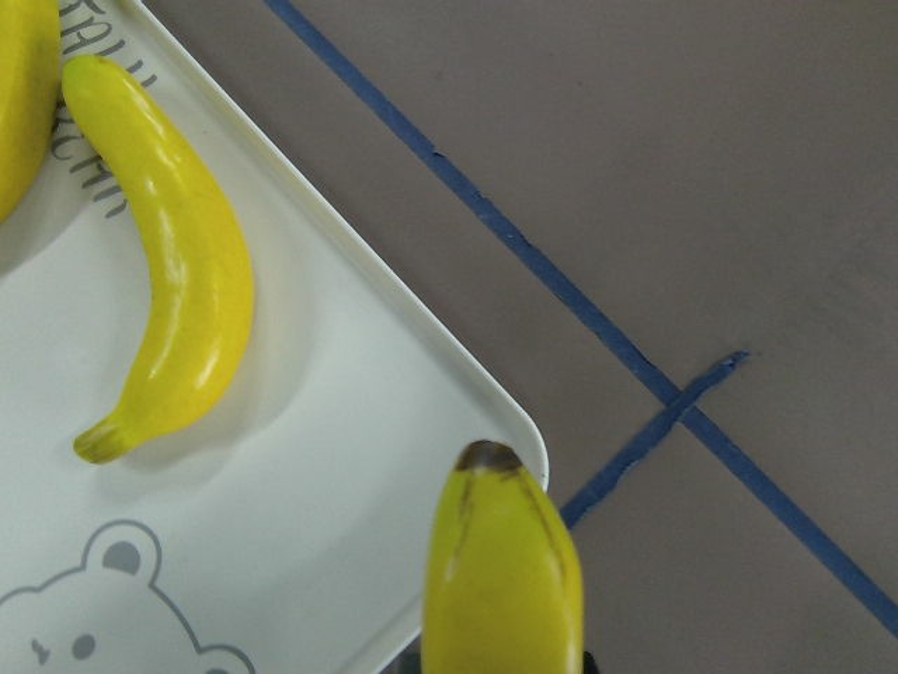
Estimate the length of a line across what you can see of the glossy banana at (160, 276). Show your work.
Physical size ≈ 15.4 cm
Opposite edges: (154, 102), (166, 433)
Size in pixels = √((166 − 154)² + (433 − 102)²) = 331 px
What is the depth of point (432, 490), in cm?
28.5
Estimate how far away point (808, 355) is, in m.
0.294
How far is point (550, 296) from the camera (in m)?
0.305
